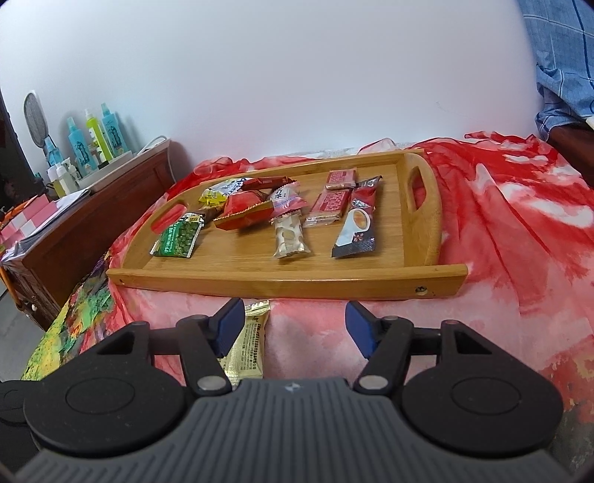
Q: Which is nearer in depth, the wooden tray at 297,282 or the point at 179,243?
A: The wooden tray at 297,282, I think.
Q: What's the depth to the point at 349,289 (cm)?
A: Estimated at 18.6 centimeters.
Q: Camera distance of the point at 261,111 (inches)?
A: 24.5 inches, roughly.
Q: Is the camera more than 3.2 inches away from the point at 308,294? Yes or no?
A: Yes
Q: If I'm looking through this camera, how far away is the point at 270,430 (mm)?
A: Approximately 43 millimeters.
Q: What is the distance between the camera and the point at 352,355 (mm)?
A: I'd estimate 162 millimeters.
